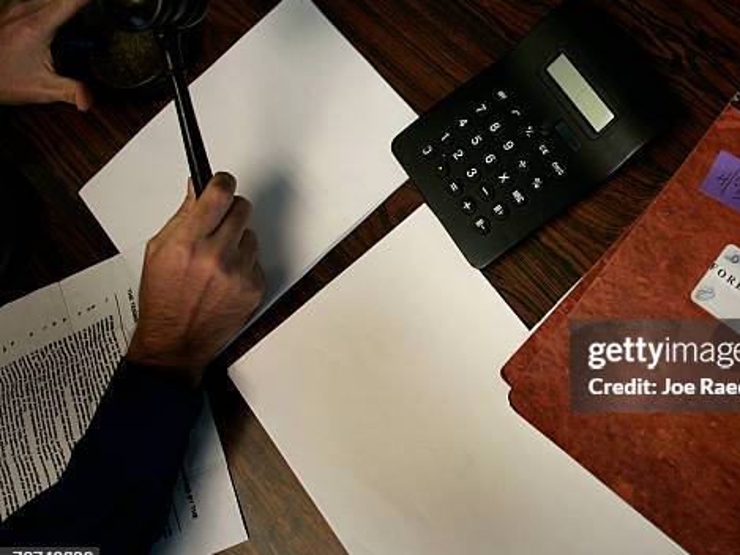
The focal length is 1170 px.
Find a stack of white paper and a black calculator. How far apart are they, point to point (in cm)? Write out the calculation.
Stack of white paper: pixel (270, 144), depth ≈ 96.4 cm
Black calculator: pixel (532, 130), depth ≈ 89.4 cm
Offset in the image plane ≈ 21.3 cm
Depth offset = 96.4 − 89.4 = 7.0 cm
Total distance = √(offset in the image plane² + depth offset²) = √(21.3² + 7.0²) = 22.4 cm
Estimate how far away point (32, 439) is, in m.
0.962
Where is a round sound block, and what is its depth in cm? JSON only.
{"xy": [114, 55], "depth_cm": 96.6}
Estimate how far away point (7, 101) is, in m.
1.005
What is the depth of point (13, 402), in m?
0.970
